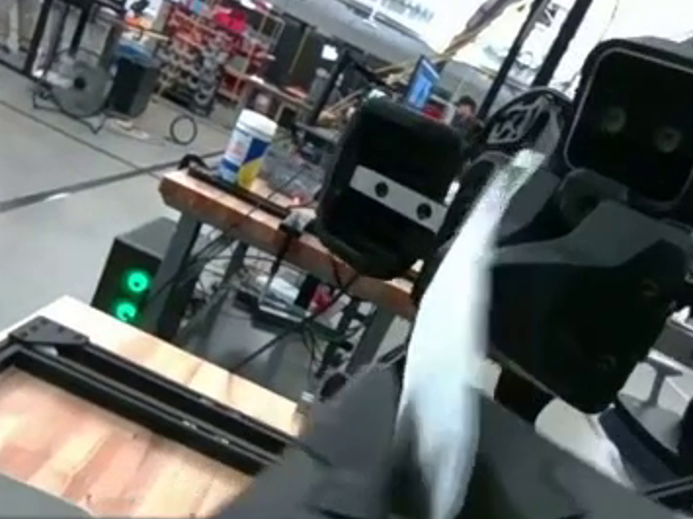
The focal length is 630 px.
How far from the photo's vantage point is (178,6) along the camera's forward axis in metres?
4.998

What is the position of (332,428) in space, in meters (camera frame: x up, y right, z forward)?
(-0.021, -0.002, 0.078)

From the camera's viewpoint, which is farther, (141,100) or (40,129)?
(141,100)

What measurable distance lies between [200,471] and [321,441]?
58.2 cm

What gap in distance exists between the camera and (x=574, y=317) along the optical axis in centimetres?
17.5

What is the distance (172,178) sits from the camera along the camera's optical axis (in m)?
1.651

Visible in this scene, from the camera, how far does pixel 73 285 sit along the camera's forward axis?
270.5 cm

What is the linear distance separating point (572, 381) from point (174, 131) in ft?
18.402

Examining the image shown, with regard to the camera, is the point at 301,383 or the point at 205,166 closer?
the point at 205,166

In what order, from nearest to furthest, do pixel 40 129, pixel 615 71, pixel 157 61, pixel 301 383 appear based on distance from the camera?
1. pixel 615 71
2. pixel 301 383
3. pixel 40 129
4. pixel 157 61

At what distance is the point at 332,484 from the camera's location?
0.064m

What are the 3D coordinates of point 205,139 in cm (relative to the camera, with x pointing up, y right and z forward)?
(96.3, -113.0, 515.2)

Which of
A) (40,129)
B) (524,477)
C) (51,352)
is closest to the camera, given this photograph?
(524,477)

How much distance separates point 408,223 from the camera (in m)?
0.241

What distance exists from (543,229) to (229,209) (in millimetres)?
1514

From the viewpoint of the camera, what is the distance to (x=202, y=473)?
0.605 m

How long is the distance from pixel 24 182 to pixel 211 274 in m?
1.524

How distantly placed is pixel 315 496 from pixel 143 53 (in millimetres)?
5574

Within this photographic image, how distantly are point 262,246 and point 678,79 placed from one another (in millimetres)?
1512

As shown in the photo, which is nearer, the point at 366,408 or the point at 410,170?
the point at 366,408

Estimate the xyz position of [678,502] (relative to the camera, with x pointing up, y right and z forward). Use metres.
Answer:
(-0.239, 0.327, 0.605)

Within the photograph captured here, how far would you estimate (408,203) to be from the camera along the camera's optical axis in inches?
9.22

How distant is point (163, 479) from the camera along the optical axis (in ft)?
1.888
